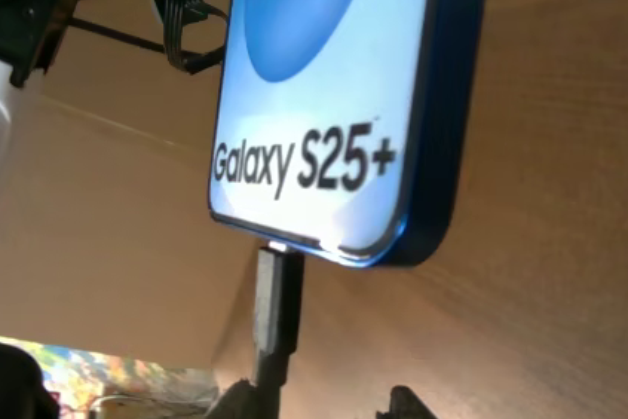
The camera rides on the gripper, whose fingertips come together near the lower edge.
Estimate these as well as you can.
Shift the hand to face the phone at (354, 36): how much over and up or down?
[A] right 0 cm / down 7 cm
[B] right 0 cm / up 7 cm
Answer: [B]
